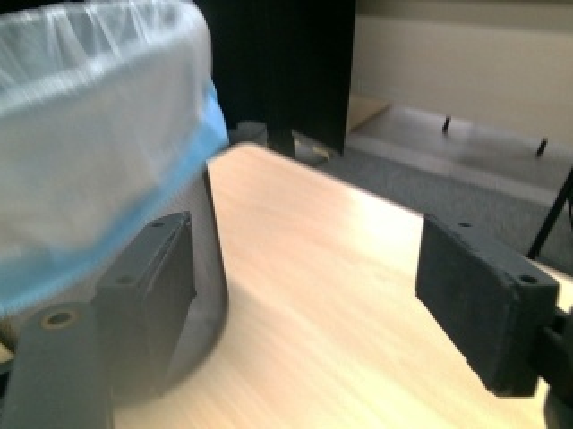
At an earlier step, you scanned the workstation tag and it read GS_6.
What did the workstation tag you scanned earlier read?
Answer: It read GS_6
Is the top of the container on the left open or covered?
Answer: Open at the top
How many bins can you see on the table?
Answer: There is one bin on the table.
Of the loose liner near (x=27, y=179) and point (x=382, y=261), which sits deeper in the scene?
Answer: point (x=382, y=261)
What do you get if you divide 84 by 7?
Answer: Dividing 84 by 7 gives 12.
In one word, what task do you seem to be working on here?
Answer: Lining
